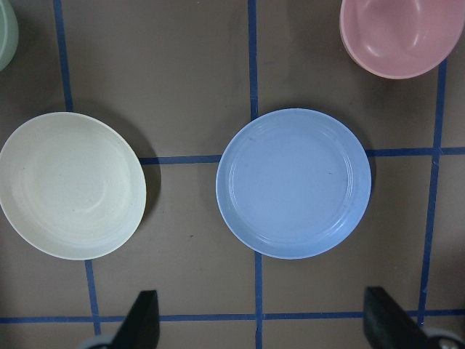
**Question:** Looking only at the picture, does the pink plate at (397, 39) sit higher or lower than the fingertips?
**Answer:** The pink plate at (397, 39) is higher in the picture.

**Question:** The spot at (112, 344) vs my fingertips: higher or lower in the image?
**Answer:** The spot at (112, 344) is lower in the image.

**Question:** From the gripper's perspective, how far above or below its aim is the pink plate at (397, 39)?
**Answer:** The pink plate at (397, 39) is 19.5 cm up.

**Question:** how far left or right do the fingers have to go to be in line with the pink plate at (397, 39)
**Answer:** Just about 18.9 cm to the right.

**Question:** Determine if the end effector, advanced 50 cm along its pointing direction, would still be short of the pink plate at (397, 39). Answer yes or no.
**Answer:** no

